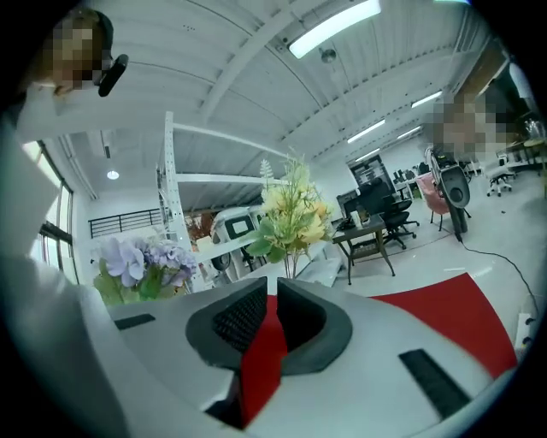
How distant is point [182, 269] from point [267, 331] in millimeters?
296mm.
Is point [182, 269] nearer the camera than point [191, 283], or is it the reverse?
Point [182, 269].
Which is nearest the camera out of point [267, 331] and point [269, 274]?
Point [267, 331].
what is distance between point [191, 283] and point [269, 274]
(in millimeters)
803mm.
